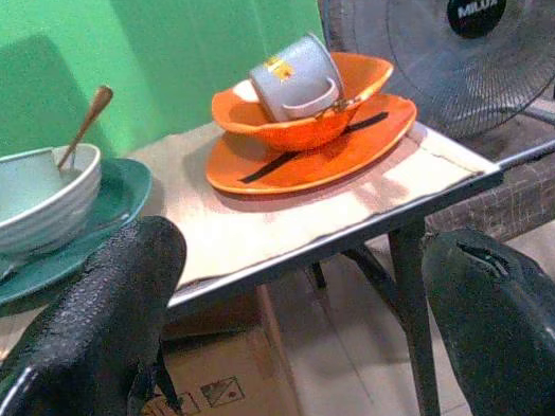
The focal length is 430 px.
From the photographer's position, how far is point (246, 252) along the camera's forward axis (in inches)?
13.93

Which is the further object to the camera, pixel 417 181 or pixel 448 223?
pixel 448 223

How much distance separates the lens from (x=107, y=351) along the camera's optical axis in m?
0.063

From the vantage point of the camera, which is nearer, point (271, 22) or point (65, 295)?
point (65, 295)

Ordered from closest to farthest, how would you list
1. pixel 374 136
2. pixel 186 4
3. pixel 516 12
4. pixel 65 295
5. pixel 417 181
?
1. pixel 65 295
2. pixel 417 181
3. pixel 374 136
4. pixel 186 4
5. pixel 516 12

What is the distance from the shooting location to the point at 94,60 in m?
0.548

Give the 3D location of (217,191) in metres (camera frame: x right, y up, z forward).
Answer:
(-0.063, 0.018, 0.447)

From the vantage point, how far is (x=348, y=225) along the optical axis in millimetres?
345

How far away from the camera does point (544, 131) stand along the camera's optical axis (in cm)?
82.0

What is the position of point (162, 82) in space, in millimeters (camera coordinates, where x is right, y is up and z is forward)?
(-156, 170, 577)

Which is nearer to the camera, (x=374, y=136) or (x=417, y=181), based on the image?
(x=417, y=181)

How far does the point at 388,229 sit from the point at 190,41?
377 millimetres

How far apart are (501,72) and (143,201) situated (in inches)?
25.75

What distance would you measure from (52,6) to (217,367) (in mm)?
498

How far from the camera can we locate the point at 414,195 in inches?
13.83

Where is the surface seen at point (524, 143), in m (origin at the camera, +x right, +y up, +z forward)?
(0.459, 0.120, 0.812)

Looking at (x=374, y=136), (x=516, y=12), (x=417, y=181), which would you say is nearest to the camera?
(x=417, y=181)

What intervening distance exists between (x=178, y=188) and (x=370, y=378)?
658 mm

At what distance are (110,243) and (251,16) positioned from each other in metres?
0.548

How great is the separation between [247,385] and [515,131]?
68.5 cm

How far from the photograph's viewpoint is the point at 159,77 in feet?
1.882

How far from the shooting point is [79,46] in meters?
0.537

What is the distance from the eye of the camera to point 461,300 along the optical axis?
8.4 cm
